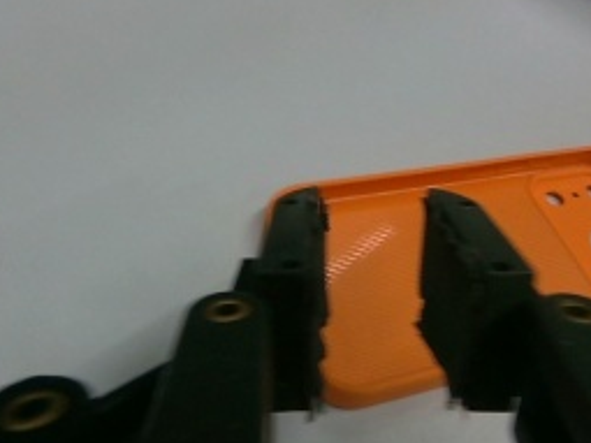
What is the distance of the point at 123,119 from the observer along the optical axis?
198 millimetres

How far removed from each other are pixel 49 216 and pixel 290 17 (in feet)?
0.522

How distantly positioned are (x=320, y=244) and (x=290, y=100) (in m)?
0.135

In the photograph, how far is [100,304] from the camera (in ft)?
0.490

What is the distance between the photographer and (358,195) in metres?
0.184

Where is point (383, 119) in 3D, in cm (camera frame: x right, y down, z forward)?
(3.8, -4.4, 21.6)

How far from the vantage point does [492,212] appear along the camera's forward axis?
0.186 meters

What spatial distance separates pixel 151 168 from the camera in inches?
7.25

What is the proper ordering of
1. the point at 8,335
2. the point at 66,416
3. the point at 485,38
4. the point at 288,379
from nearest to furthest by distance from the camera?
the point at 66,416
the point at 288,379
the point at 8,335
the point at 485,38

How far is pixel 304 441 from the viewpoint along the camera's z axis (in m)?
0.131

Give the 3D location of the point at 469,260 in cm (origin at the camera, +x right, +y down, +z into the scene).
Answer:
(2.8, 0.6, 7.9)

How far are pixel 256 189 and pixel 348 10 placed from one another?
0.463ft

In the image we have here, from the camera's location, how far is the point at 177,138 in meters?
0.195

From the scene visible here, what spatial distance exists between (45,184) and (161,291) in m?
0.059

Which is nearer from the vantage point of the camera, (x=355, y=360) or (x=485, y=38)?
(x=355, y=360)

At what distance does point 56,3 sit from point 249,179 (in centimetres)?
14.1

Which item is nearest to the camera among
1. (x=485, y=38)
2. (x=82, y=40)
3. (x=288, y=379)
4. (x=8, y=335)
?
(x=288, y=379)

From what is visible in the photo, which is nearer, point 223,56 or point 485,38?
point 223,56

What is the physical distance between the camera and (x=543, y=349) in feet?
0.215

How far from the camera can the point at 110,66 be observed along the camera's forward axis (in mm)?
217

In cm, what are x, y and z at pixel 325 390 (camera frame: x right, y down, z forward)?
(0.8, 4.6, 13.7)

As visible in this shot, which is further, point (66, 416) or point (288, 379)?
point (288, 379)

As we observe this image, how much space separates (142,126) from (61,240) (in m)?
0.057
